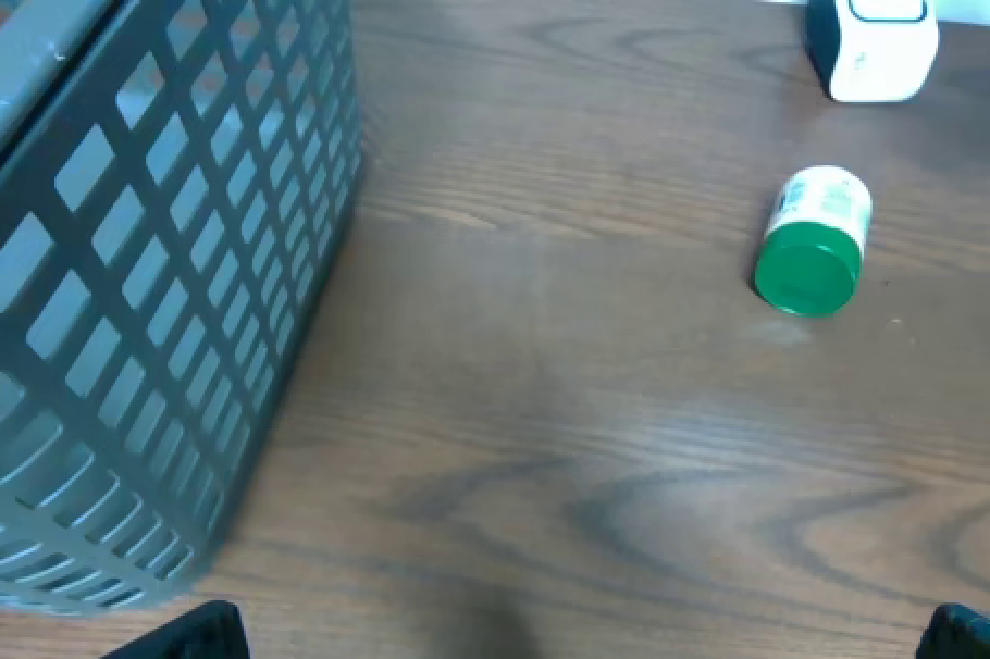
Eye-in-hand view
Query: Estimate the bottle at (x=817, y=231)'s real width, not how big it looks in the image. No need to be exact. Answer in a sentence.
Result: Width-wise, the bottle at (x=817, y=231) comes in at 60 millimetres.
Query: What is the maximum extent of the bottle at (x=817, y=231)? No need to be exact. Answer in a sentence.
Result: The longest visible dimension of the bottle at (x=817, y=231) is 102 millimetres.
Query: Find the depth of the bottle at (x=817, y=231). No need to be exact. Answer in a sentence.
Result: The distance from the camera to the bottle at (x=817, y=231) is 450 millimetres.
